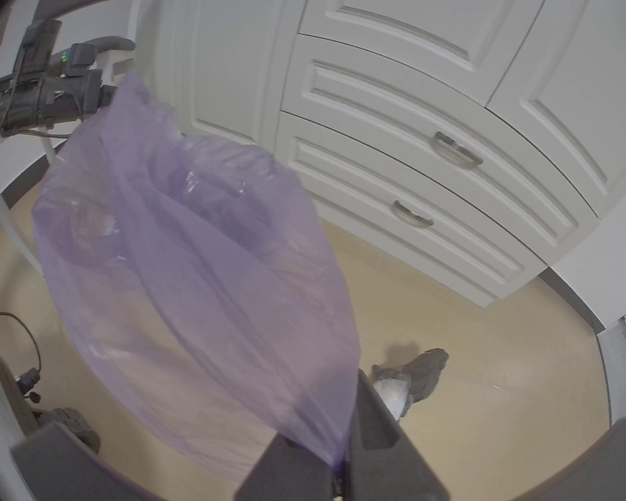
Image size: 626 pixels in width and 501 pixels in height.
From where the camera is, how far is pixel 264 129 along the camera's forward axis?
507 millimetres

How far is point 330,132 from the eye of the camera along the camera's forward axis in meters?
0.437

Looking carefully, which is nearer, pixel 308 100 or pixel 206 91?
pixel 308 100

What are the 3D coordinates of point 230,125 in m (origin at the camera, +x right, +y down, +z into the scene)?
(-0.251, -0.366, 0.544)

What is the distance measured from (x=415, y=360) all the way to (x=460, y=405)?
9.13 inches

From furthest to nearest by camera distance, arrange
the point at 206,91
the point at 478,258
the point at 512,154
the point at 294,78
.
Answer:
the point at 206,91, the point at 478,258, the point at 294,78, the point at 512,154

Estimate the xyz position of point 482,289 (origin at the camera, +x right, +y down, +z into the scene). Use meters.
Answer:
(0.508, 0.113, 0.492)

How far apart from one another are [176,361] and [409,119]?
24.85 inches

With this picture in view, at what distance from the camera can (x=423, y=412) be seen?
1.047 ft

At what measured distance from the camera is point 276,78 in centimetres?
40.1

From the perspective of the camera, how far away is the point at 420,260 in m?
0.547

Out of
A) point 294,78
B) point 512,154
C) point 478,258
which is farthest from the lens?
point 478,258

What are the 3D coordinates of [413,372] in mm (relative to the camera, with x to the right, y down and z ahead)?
(174, 213, 299)

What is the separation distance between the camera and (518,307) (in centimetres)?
59.9

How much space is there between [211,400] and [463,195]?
634mm

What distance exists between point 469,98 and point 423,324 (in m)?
0.513

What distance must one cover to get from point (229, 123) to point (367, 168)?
1.398 ft

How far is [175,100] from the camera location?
1.824 ft

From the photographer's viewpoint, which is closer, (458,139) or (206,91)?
(458,139)

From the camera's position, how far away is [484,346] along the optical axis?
0.448 m

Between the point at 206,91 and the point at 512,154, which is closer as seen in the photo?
the point at 512,154

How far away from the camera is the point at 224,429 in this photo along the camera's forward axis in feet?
0.840

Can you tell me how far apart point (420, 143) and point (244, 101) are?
45.3 cm
